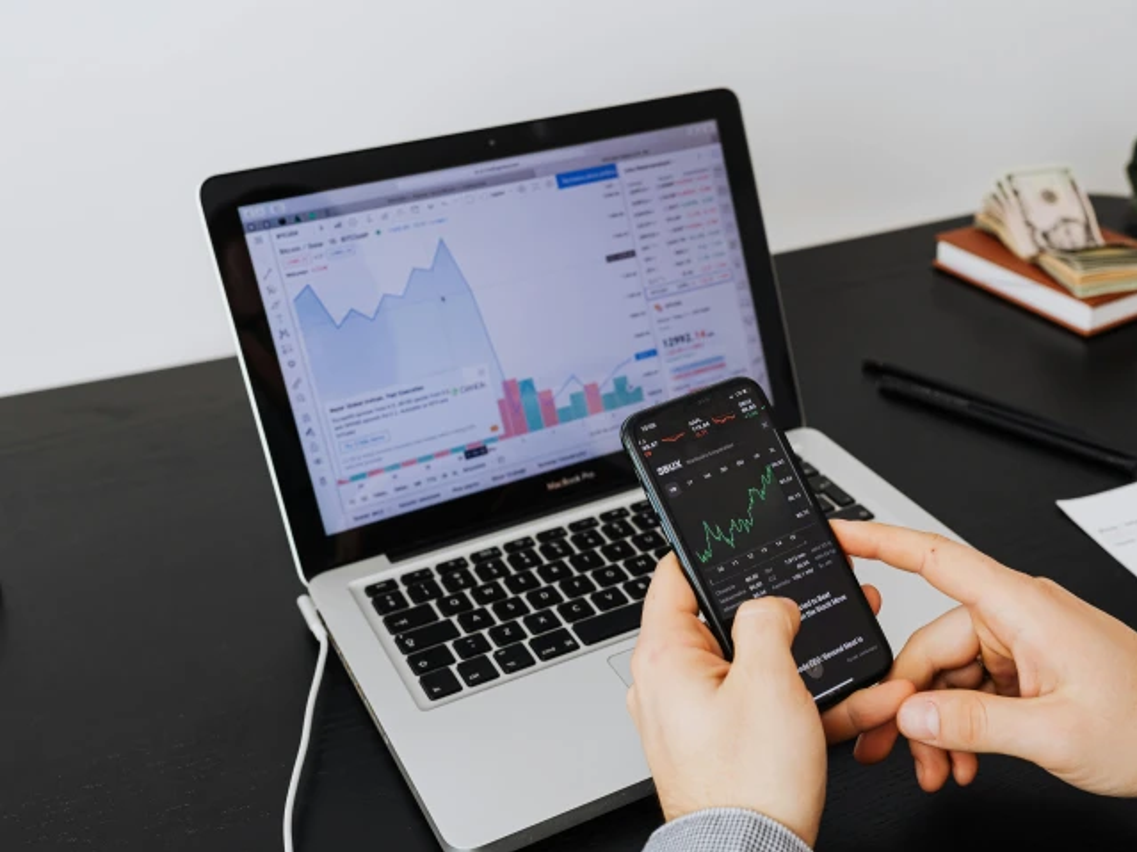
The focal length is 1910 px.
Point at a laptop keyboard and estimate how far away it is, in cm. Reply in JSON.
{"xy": [534, 594], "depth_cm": 87.7}
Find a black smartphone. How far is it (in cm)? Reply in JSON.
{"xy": [755, 530], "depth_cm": 81.4}
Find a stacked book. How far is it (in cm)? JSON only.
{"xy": [1063, 257], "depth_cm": 113.9}
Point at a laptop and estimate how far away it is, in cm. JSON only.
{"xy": [506, 427], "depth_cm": 93.0}
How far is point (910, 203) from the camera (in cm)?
132.5
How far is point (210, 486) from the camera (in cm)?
99.4
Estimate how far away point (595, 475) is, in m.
0.951
